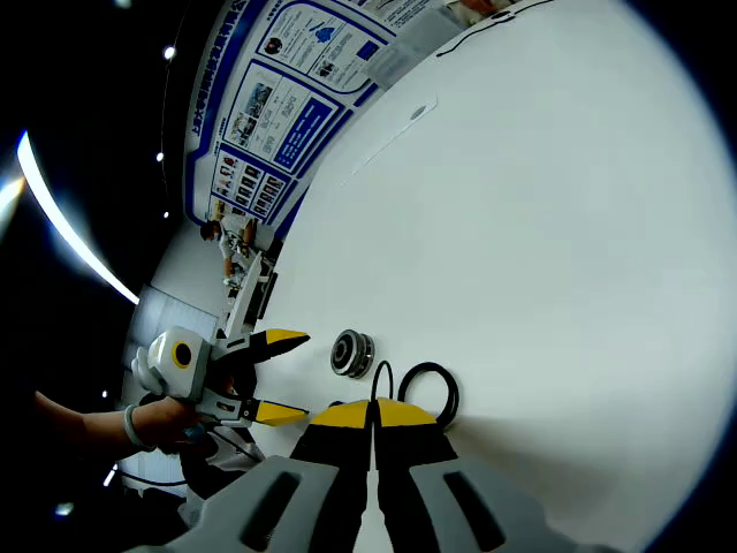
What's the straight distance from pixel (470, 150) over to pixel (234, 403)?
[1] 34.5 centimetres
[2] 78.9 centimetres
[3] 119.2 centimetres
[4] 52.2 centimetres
1
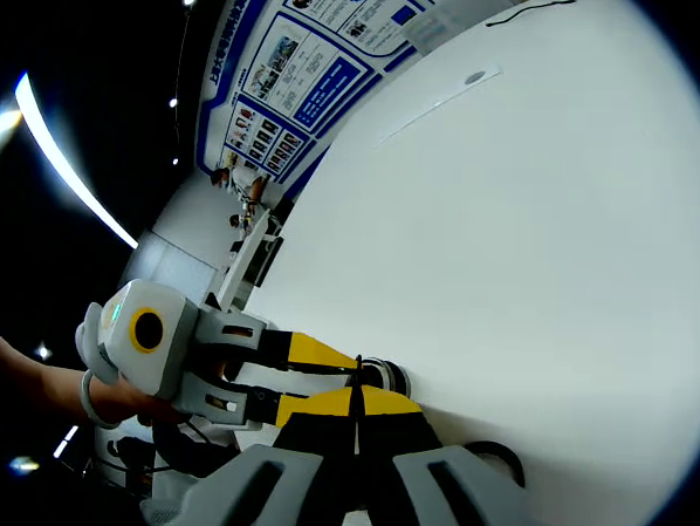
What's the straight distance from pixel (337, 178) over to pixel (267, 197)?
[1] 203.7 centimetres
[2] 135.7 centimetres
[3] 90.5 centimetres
1
